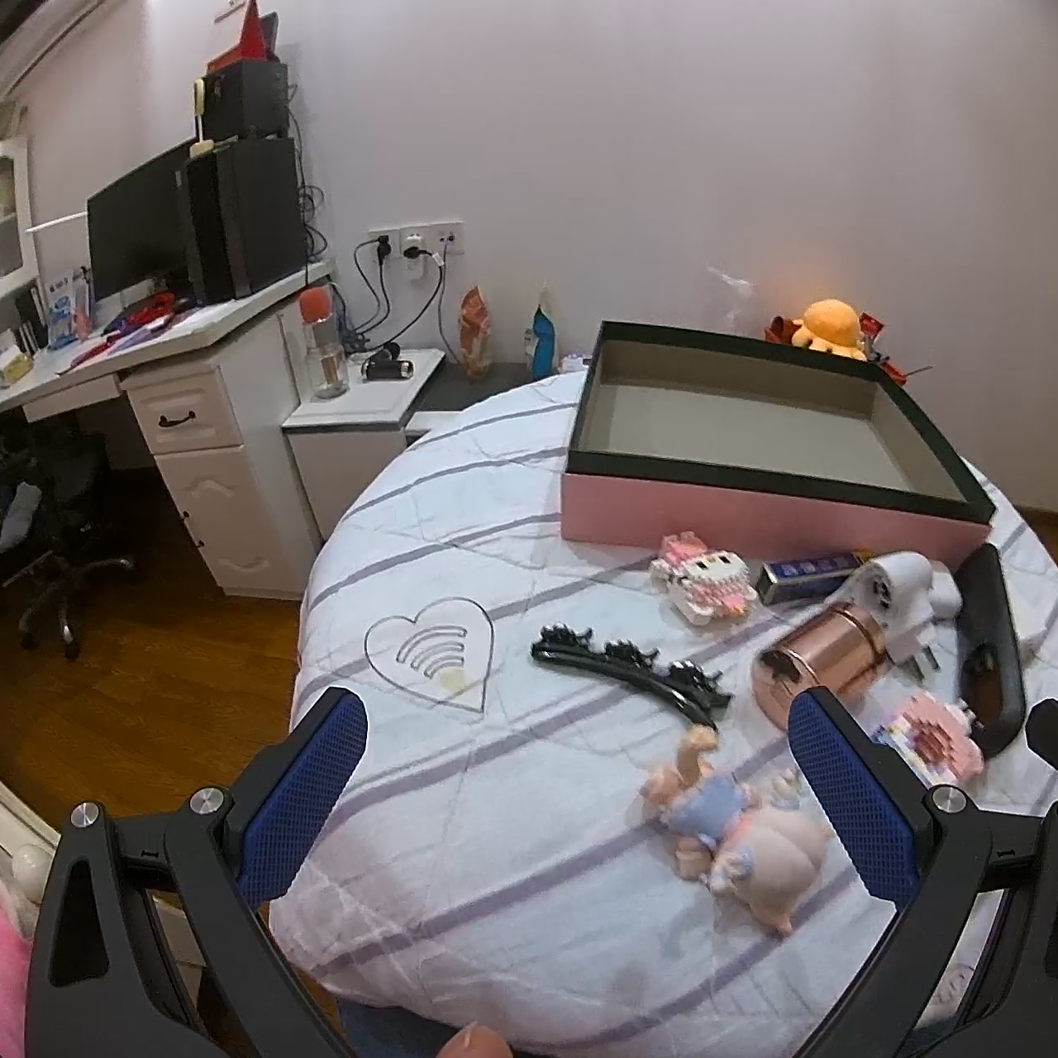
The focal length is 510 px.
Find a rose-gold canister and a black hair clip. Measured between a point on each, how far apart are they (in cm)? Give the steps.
Rose-gold canister: at (835, 650), depth ≈ 19.4 cm
Black hair clip: at (693, 692), depth ≈ 21.4 cm
Difference in the image plane ≈ 6.2 cm
Depth difference = 21.4 − 19.4 = 2.0 cm
Straight-line distance = √(difference in the image plane² + depth difference²) = √(6.2² + 2.0²) = 6.5 cm
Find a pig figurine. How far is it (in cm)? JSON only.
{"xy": [743, 841], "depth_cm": 14.7}
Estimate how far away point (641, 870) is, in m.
0.161
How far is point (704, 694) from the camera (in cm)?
21.4
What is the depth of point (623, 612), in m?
0.259
